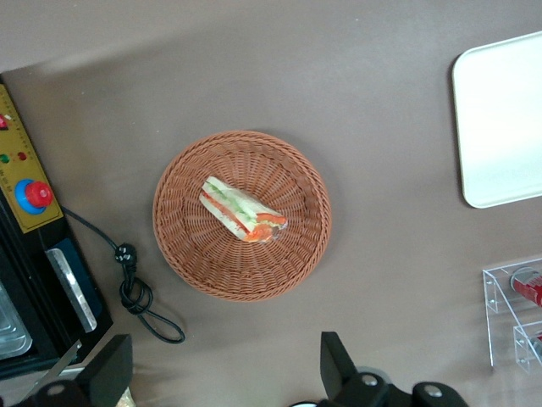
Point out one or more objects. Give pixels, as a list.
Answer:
- black cable (135, 288)

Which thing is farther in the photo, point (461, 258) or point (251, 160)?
point (461, 258)

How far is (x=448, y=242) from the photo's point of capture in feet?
1.95

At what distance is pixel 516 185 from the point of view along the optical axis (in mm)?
564

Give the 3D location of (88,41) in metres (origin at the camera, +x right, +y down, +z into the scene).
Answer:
(-0.302, -0.271, 0.534)

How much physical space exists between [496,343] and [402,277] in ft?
0.78

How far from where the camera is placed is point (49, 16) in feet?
1.72

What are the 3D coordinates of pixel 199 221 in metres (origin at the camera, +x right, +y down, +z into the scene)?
(-0.132, 0.025, 0.585)

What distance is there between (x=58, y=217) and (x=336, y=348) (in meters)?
0.58

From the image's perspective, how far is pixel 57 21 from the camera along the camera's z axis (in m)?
0.53

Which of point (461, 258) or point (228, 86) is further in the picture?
point (461, 258)

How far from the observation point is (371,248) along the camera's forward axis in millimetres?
601

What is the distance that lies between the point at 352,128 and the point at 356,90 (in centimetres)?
6.2

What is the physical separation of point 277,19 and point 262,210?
1.010ft

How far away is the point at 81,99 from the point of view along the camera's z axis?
21.72 inches

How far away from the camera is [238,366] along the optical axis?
0.65 metres

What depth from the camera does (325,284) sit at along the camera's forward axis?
61.7 cm

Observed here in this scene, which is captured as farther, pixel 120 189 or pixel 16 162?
pixel 120 189
